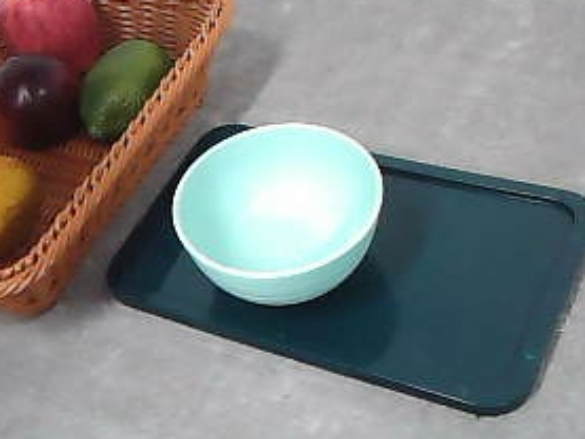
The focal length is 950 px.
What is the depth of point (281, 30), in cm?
72.7
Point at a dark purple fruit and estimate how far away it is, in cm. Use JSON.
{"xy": [39, 93], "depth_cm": 63.1}
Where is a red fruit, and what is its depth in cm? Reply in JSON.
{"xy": [47, 17], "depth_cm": 66.1}
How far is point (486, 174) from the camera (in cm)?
60.2
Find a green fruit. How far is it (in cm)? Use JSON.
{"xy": [125, 89], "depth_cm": 62.5}
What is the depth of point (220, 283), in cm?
53.4
